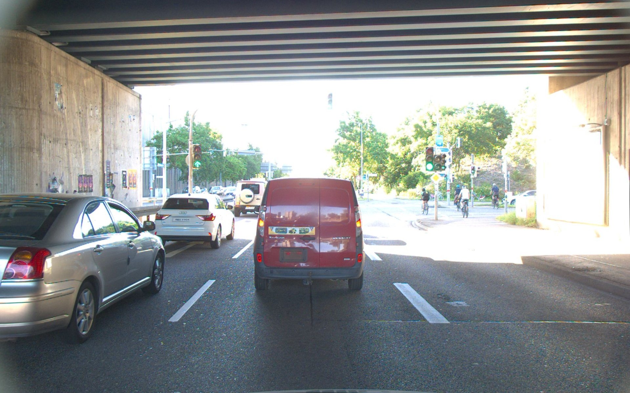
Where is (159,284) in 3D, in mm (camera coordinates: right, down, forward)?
(-2442, 1322, 8045)

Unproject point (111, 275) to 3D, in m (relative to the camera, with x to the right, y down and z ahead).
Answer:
(-2.32, 0.87, 5.89)

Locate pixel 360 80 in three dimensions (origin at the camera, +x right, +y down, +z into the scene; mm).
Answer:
(1443, -3821, 18784)

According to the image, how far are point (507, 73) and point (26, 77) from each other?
47.3 ft

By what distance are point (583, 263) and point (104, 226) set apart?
8949 millimetres

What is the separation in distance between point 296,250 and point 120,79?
13425 millimetres

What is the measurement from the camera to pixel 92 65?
53.8 ft

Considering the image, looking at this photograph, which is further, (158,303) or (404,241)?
(404,241)

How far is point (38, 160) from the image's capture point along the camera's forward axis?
1224cm

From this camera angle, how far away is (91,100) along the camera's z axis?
15278 mm

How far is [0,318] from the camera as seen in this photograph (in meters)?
4.25

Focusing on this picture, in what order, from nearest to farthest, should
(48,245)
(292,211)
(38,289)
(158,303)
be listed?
(38,289)
(48,245)
(158,303)
(292,211)

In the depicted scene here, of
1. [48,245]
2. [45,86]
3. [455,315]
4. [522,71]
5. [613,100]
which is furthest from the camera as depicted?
[522,71]

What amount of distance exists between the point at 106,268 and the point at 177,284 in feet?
10.1

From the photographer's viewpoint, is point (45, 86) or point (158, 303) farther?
point (45, 86)

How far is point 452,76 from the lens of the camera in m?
18.2

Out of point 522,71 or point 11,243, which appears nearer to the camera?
point 11,243

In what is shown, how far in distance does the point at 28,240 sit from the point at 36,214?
0.33 metres

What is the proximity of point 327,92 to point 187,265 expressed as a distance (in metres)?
16.4

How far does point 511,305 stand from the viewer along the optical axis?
24.4 feet

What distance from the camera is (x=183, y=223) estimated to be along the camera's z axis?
13.5 meters

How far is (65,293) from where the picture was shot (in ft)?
15.8

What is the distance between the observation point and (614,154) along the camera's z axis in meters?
14.9
